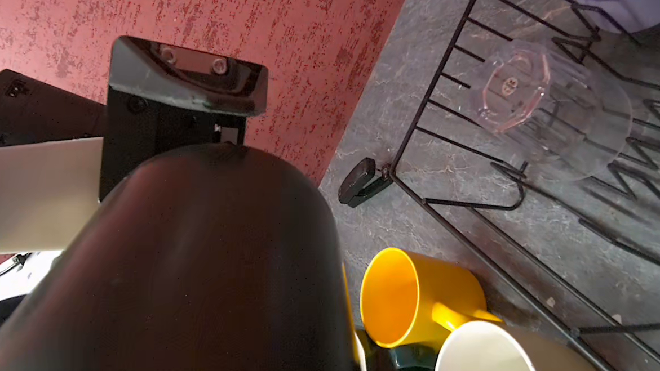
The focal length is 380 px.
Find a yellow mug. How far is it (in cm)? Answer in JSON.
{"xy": [422, 295], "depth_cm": 31.4}
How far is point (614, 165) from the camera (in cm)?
30.2
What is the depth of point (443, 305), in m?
0.32
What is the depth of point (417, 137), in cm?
53.2
